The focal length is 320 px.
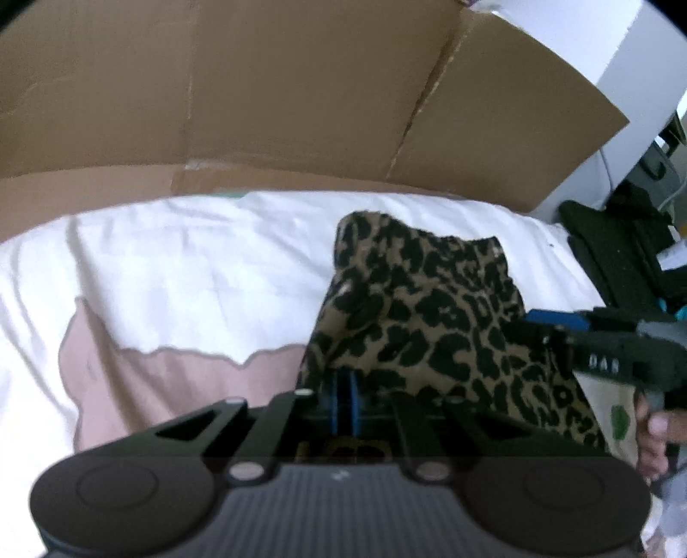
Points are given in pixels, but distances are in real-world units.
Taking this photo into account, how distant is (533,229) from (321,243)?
23.4 centimetres

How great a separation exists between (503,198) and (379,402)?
0.280m

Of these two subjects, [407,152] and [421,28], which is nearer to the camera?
[421,28]

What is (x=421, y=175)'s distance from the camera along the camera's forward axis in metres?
0.274

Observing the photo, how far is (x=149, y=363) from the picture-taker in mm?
142

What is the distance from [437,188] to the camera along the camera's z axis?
28.4 cm

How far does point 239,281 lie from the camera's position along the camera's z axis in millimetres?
187

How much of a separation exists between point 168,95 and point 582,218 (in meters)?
0.482

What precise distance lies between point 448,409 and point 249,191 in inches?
8.54

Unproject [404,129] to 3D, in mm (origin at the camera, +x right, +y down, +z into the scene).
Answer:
(53, -137, 239)

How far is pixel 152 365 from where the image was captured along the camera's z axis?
14.2 centimetres

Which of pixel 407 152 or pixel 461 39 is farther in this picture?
pixel 407 152

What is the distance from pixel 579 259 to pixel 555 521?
0.363 m

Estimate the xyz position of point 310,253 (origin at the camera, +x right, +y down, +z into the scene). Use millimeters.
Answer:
(-21, -27, 214)

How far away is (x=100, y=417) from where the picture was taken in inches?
4.62

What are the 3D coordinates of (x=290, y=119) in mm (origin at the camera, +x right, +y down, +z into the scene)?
(-41, -143, 233)

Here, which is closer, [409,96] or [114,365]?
[114,365]

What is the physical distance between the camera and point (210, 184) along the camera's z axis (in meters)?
0.245

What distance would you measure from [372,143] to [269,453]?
252 millimetres

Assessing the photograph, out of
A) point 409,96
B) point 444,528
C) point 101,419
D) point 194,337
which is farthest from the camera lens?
point 409,96

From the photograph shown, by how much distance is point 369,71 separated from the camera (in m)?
0.198

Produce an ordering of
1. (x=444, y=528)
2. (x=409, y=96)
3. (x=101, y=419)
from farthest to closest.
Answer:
(x=409, y=96) → (x=101, y=419) → (x=444, y=528)

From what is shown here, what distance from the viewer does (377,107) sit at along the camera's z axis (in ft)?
0.733
